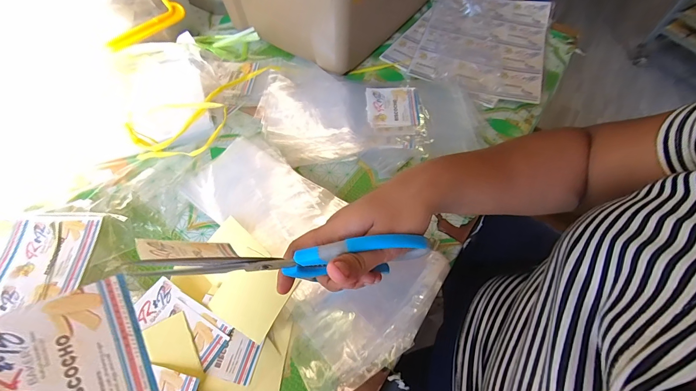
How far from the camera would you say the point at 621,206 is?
0.227 meters

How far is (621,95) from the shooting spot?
1.339 m

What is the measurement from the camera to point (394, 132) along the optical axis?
17.74 inches

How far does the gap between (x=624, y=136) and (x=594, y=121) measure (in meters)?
1.294

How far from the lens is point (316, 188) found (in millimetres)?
388

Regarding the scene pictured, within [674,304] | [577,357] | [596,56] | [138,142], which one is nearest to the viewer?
[674,304]

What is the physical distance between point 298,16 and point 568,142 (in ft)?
1.343

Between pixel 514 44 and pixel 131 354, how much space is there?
675 mm

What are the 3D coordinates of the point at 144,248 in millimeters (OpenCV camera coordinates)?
(-149, 39, 232)

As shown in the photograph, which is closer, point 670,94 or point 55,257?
point 55,257

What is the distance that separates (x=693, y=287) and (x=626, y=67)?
178.1 cm

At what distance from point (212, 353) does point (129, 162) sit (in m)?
0.281

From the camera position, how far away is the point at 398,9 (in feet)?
2.247

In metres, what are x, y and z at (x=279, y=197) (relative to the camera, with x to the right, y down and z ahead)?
(-0.081, 0.003, 0.375)

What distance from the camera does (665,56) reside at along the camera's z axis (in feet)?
4.477

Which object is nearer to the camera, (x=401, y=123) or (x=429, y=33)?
(x=401, y=123)

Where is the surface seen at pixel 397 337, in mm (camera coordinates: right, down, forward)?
(47, 133, 298)

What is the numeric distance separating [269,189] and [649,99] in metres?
1.681

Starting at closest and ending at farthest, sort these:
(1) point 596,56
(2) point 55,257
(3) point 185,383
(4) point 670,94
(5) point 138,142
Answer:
1. (3) point 185,383
2. (2) point 55,257
3. (5) point 138,142
4. (4) point 670,94
5. (1) point 596,56

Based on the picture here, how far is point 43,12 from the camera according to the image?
0.530 meters

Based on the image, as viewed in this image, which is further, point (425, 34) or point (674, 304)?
point (425, 34)

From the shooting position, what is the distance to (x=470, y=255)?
458mm

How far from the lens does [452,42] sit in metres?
0.567
